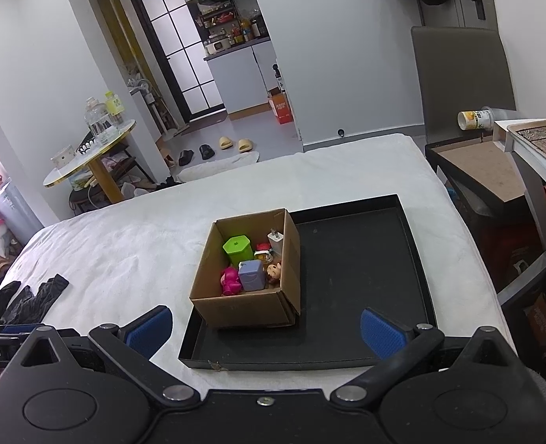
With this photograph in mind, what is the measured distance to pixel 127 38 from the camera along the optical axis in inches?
103.59

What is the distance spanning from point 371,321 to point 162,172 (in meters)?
2.257

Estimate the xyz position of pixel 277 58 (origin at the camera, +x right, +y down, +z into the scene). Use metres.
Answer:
(0.034, -0.978, 1.554)

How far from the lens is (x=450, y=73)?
729 mm

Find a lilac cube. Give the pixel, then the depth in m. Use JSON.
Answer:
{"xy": [252, 274], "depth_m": 0.500}

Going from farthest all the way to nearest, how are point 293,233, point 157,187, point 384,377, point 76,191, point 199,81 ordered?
point 199,81, point 157,187, point 76,191, point 293,233, point 384,377

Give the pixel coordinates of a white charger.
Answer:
(275, 238)

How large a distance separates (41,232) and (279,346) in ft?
4.849

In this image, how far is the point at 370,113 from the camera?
168.7 cm

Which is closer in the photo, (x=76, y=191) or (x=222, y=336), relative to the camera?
(x=222, y=336)

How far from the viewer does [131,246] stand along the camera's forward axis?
814 mm

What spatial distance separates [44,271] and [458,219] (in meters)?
1.355

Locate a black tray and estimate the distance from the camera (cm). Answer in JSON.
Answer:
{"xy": [359, 269], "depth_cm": 50.1}

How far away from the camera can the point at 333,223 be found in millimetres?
611

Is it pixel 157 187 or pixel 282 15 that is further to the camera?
pixel 157 187

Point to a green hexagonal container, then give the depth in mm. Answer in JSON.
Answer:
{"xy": [237, 248], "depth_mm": 554}

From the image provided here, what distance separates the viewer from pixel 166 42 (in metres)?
2.822

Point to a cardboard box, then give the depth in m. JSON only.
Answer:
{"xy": [244, 309], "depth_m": 0.422}

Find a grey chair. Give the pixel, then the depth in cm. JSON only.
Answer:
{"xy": [462, 80], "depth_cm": 72.8}

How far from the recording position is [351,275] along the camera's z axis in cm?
49.8

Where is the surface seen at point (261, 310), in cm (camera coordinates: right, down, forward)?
(-1.7, 13.1, 42.0)

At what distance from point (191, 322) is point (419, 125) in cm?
181.1

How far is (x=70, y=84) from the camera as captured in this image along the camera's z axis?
1.533m
